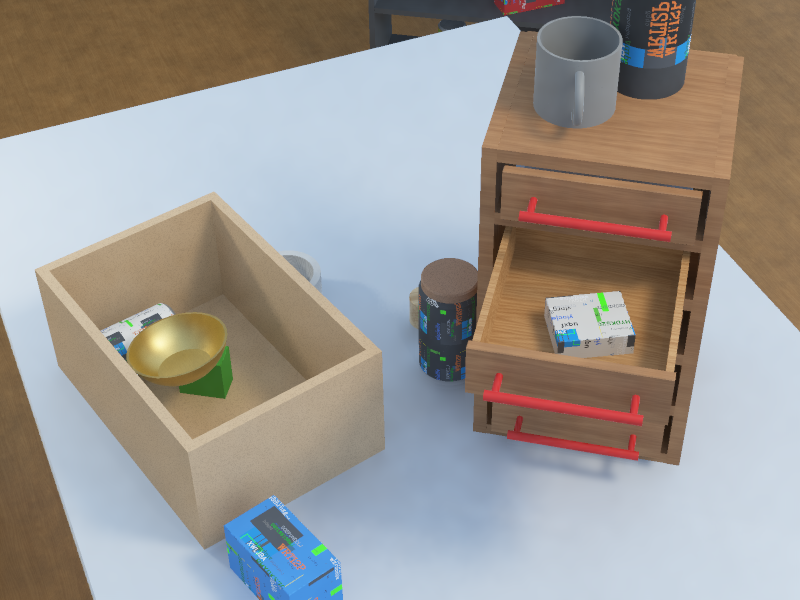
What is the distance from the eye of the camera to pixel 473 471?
174.9 cm

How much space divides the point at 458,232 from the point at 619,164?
629mm

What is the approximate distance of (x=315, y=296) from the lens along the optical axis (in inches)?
68.34

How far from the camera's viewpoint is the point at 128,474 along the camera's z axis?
1.753 meters

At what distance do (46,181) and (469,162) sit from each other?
651 millimetres

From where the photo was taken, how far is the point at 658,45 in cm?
151.6

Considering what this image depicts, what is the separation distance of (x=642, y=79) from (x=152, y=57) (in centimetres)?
249.1

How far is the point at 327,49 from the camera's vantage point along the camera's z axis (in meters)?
3.839

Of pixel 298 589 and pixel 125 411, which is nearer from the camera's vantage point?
pixel 298 589

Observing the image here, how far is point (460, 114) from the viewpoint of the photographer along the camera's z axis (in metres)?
2.308

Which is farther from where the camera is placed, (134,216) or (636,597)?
(134,216)

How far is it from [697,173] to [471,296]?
0.398 metres

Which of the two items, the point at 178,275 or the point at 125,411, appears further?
the point at 178,275

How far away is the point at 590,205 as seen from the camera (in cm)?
150.4

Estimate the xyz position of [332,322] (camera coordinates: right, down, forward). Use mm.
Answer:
(-81, 27, 1714)

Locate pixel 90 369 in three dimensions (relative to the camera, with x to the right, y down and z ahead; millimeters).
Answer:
(-381, 85, 1757)

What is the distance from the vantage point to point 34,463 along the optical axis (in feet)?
9.069
